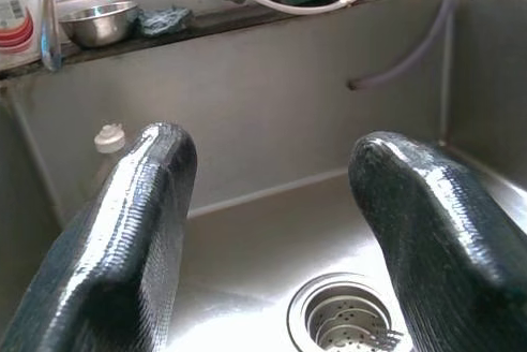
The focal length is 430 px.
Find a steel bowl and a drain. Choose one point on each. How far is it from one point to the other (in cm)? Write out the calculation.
Steel bowl: at (101, 26), depth ≈ 45.0 cm
Drain: at (339, 319), depth ≈ 41.9 cm
Difference in the image plane ≈ 37.9 cm
Depth difference = 45.0 - 41.9 = 3.1 cm
Straight-line distance = √(difference in the image plane² + depth difference²) = √(37.9² + 3.1²) = 38.0 cm
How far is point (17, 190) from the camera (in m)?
0.412
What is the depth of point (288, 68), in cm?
52.9
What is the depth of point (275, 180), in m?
0.588
